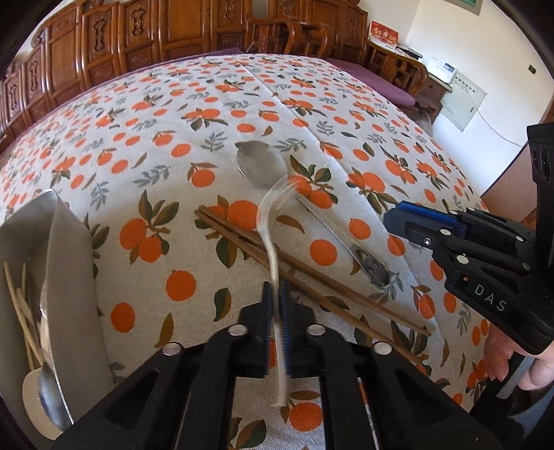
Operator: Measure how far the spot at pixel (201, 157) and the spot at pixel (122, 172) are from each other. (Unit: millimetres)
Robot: 86 mm
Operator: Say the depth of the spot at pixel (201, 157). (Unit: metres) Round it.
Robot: 0.19 m
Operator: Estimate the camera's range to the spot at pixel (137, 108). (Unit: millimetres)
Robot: 230 mm
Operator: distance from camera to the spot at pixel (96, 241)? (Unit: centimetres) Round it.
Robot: 13 cm
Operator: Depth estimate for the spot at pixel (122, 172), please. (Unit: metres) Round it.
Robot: 0.17 m
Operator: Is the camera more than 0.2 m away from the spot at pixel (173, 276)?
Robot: no
